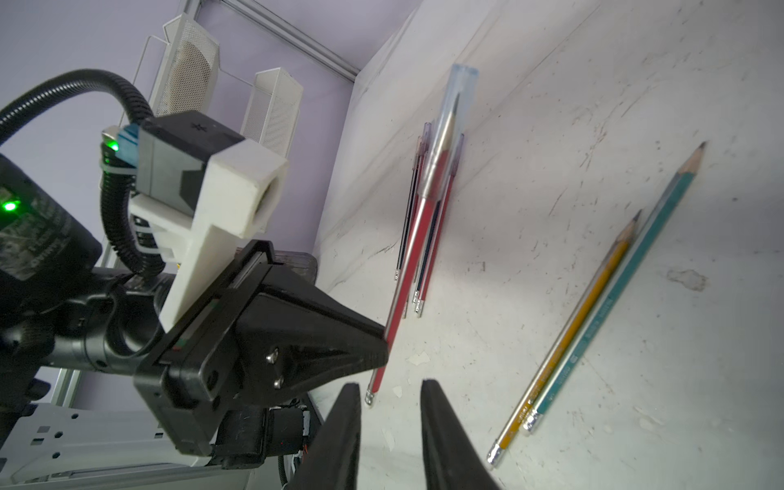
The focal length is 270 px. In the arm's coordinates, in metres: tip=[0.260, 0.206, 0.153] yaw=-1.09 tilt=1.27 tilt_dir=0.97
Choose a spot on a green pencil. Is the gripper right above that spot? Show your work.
Green pencil: at (682, 181)
Spot straight below the gripper: (588, 405)
Gap right in the picture: about 0.083 m
Gap up in the picture: about 0.096 m
Picture right, in the arm's axes = (cos(yaw), sin(yaw)) = (cos(-1.09), sin(-1.09)) = (0.462, -0.887)
Picture up, in the arm's axes = (-sin(yaw), cos(yaw)) = (0.887, 0.462)
Move = gap right * picture right + gap up * picture up = 0.083 * (0.462, -0.887) + 0.096 * (0.887, 0.462) = (0.123, -0.029) m
Target = tip + move = (0.260, 0.206) + (0.123, -0.029) = (0.383, 0.177) m
Length of the move = sqrt(0.123^2 + (-0.029)^2) = 0.126 m
Lined up (within 0.02 m)? 0.126 >= 0.02, so no
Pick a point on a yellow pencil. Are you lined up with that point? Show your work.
Yellow pencil: at (624, 239)
Spot straight below the gripper: (588, 405)
Gap right in the picture: about 0.050 m
Gap up in the picture: about 0.078 m
Picture right, in the arm's axes = (cos(yaw), sin(yaw)) = (cos(-1.09), sin(-1.09)) = (0.462, -0.887)
Picture up, in the arm's axes = (-sin(yaw), cos(yaw)) = (0.887, 0.462)
Move = gap right * picture right + gap up * picture up = 0.050 * (0.462, -0.887) + 0.078 * (0.887, 0.462) = (0.092, -0.008) m
Target = tip + move = (0.260, 0.206) + (0.092, -0.008) = (0.352, 0.198) m
Length of the move = sqrt(0.092^2 + (-0.008)^2) = 0.092 m
Lined up (within 0.02 m)? 0.092 >= 0.02, so no
